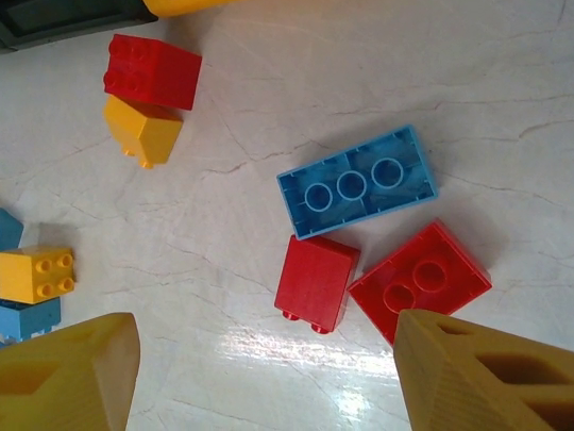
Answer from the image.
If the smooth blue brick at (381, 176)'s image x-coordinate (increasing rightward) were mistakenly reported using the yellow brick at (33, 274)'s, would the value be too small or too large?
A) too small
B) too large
A)
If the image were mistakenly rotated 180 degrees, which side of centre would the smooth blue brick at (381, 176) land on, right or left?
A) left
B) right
A)
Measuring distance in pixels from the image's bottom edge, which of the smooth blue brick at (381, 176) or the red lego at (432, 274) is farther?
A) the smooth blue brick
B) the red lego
A)
